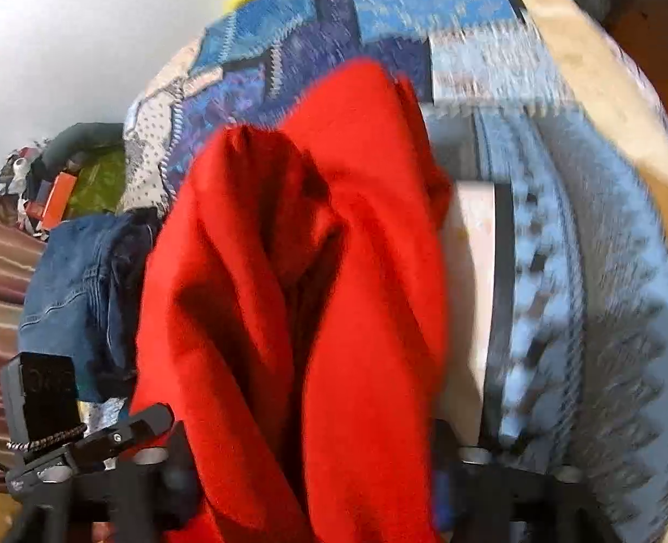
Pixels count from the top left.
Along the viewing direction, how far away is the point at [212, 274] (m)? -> 0.090
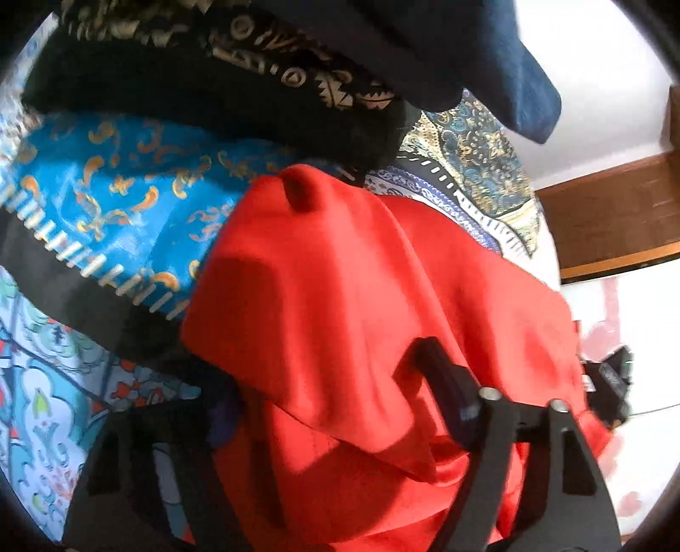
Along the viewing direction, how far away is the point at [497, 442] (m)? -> 0.049
